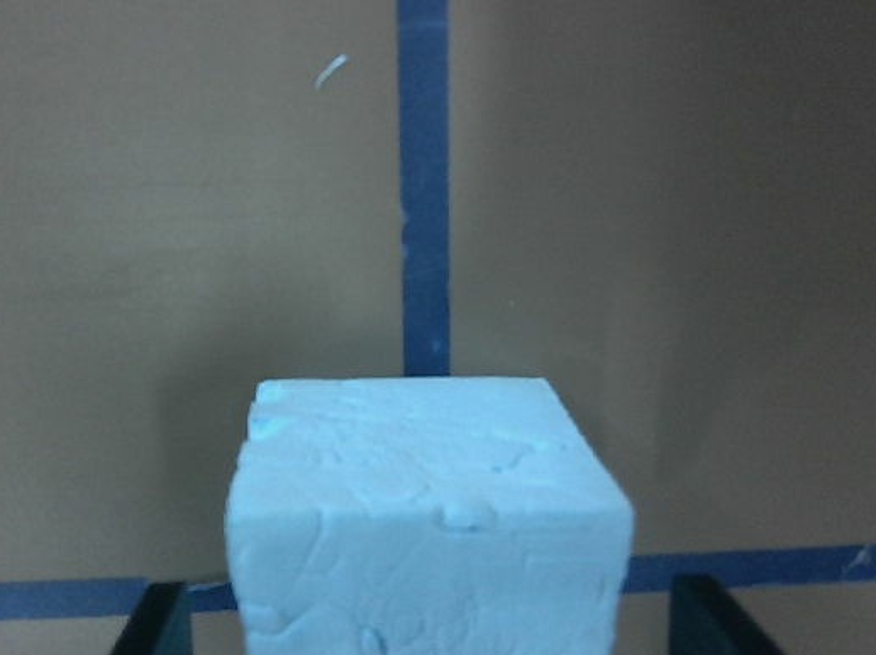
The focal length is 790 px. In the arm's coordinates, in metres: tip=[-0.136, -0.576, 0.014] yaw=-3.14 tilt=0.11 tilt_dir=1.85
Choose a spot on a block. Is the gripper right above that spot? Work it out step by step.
Block: pixel (429, 530)
Where the gripper would land: (415, 546)
Error right in the picture: about -0.003 m
Error up in the picture: about 0.037 m
Picture right, in the arm's axes = (cos(yaw), sin(yaw)) = (cos(-3.14), sin(-3.14)) = (-1.000, -0.002)
Picture up, in the arm's axes = (-sin(yaw), cos(yaw)) = (0.002, -1.000)
Move = error right * picture right + error up * picture up = -0.003 * (-1.000, -0.002) + 0.037 * (0.002, -1.000) = (0.003, -0.037) m
Target = tip + move = (-0.136, -0.576) + (0.003, -0.037) = (-0.133, -0.613) m
Length of the move = sqrt(0.003^2 + (-0.037)^2) = 0.037 m
Lined up (within 0.02 m)? 0.037 >= 0.02, so no
